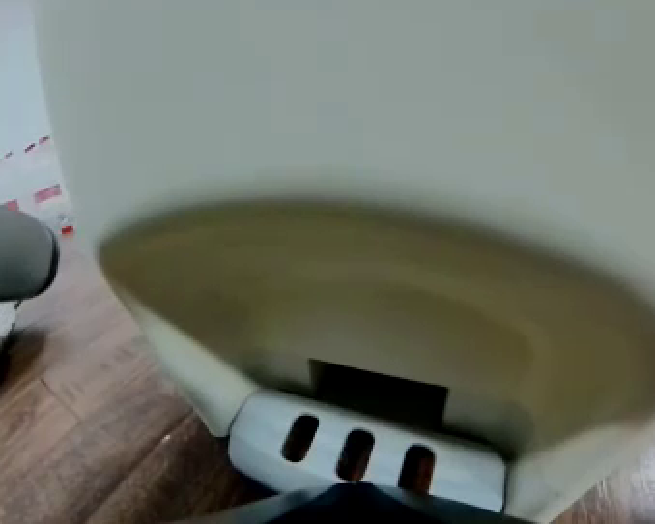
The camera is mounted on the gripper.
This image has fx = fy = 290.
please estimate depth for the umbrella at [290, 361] I can't spot any umbrella.
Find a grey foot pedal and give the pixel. [358, 451]
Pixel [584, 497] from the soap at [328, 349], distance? The camera can't see the soap from here.
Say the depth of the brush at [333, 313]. I can't answer that: there isn't a brush in the photo.
